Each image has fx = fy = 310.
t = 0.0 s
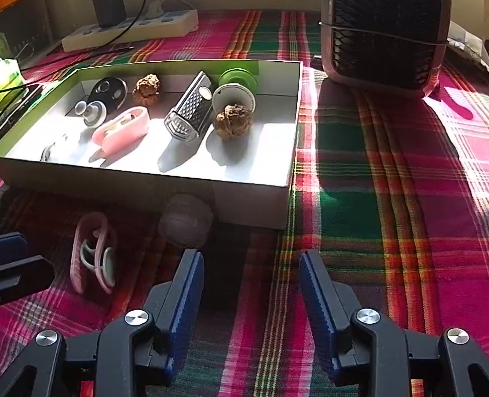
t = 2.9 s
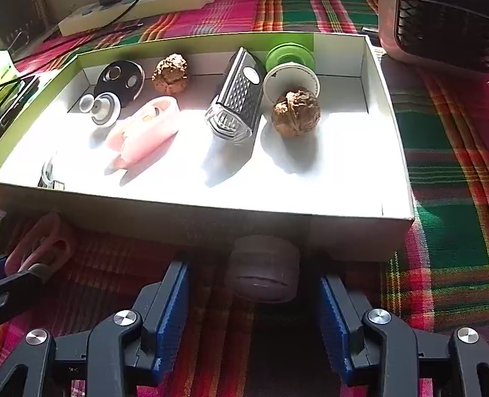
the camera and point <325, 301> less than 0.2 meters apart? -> yes
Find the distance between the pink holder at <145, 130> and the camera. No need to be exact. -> about 0.18 meters
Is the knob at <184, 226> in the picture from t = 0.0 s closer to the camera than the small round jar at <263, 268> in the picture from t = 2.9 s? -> no
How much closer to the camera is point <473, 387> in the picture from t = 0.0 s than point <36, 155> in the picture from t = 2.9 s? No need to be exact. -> 0.15 meters
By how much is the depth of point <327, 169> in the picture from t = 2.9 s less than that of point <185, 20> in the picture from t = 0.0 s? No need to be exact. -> 0.25 meters
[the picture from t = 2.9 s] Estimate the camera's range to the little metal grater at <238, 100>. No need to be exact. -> about 0.17 meters
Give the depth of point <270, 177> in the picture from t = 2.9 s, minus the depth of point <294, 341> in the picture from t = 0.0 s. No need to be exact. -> 0.03 meters
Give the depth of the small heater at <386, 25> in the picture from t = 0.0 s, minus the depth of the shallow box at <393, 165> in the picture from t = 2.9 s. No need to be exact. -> 0.09 meters
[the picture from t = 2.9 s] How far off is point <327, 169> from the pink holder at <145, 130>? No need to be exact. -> about 0.11 meters
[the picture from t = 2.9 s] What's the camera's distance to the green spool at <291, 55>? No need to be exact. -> about 0.18 meters
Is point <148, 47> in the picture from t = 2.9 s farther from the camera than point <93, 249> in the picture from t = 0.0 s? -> yes
